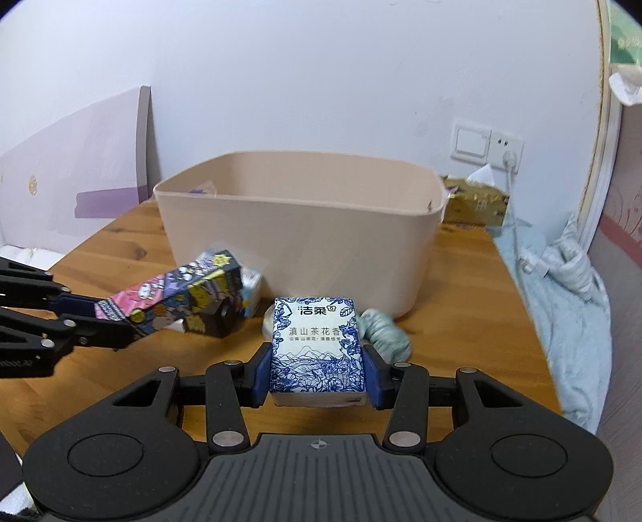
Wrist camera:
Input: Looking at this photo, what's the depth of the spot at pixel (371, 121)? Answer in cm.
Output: 58.9
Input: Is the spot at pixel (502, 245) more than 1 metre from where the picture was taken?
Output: No
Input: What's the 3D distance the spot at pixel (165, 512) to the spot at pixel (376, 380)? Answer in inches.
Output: 3.2
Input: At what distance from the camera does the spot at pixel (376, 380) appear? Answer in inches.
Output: 4.0
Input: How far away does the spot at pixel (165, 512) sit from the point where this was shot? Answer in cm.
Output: 3.4
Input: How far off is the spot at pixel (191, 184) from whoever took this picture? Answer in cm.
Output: 34.9
